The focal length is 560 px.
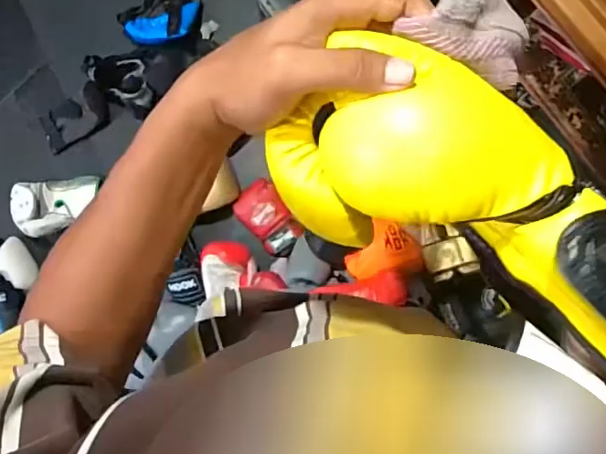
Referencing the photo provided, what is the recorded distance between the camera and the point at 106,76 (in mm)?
1467

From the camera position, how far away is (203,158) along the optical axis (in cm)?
31.7

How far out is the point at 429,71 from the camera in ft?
0.896

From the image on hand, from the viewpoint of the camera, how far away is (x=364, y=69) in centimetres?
24.9

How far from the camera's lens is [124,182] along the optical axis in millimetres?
313

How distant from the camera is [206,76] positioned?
0.289 m

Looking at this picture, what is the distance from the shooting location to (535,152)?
26.4cm

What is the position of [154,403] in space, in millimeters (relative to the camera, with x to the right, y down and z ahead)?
(-78, 90, 269)

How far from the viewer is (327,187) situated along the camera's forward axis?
287 mm

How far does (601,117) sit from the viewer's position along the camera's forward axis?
3.122 ft
